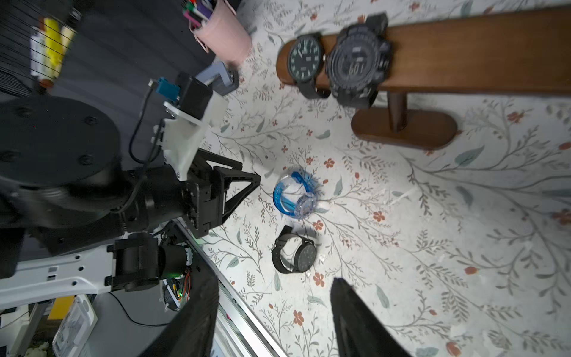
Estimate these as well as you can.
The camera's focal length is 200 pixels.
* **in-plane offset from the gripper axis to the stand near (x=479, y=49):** 14cm right, 10cm up
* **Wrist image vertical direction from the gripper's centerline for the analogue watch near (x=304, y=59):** up
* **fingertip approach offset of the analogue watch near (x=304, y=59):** 17cm
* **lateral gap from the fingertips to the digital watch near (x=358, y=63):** 7cm right
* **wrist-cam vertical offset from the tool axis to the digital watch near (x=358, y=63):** 9cm up
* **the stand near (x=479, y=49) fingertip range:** 20cm
